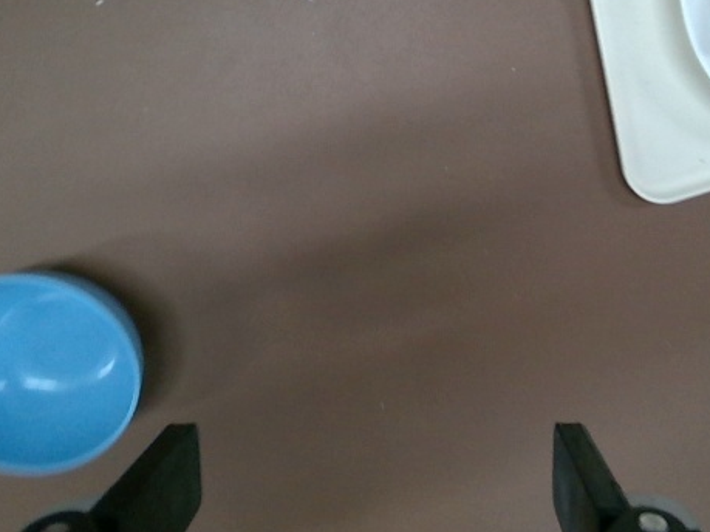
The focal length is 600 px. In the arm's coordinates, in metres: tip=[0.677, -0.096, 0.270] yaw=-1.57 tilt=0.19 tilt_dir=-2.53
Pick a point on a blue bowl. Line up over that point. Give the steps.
Blue bowl: pixel (27, 375)
Spot straight below the gripper: (359, 205)
Error right in the picture ≈ -0.237 m
Error up in the picture ≈ -0.106 m
Picture right, in the arm's axes = (cos(yaw), sin(yaw)) = (cos(-1.57), sin(-1.57)) = (0.001, -1.000)
Picture up, in the arm's axes = (-sin(yaw), cos(yaw)) = (1.000, 0.001)
Move = error right × picture right + error up × picture up = -0.237 × (0.001, -1.000) + (-0.106) × (1.000, 0.001) = (-0.106, 0.237) m
Goal = tip + move = (0.677, -0.096) + (-0.106, 0.237) = (0.571, 0.141) m
Length of the move = √((-0.106)² + 0.237²) = 0.260 m
Lined up before the move (within 0.02 m)? 0.260 ≥ 0.02, so no
